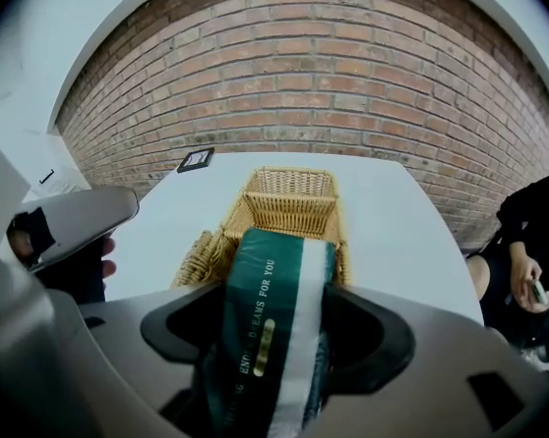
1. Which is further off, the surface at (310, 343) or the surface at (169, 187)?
surface at (169, 187)
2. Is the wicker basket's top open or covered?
The wicker basket's top is open.
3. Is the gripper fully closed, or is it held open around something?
The gripper is held partly open around a green and white pack.
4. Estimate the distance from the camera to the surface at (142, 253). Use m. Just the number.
0.24
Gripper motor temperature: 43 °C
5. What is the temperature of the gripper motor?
The gripper motor temperature is 43 °C.
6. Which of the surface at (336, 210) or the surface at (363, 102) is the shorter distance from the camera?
surface at (336, 210)
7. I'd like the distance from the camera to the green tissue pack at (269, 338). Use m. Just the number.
0.09
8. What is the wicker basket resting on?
The wicker basket is resting on a white table.
